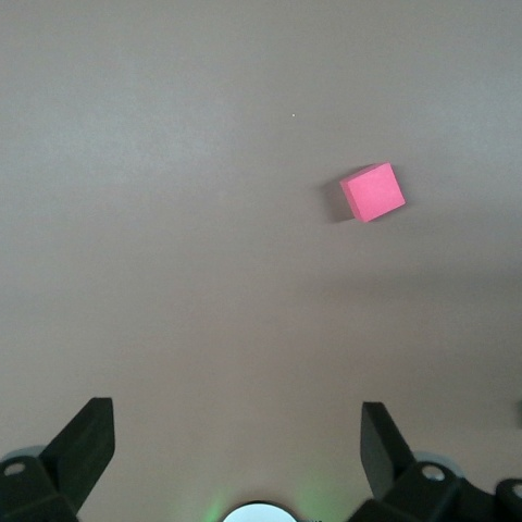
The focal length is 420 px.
### Which way is the pink cube @ x=373, y=193 from the hand, and how far along each of the hand's axes? Tell me briefly.
Looks like 15.2 cm to the right, 12.3 cm up and 39.7 cm forward.

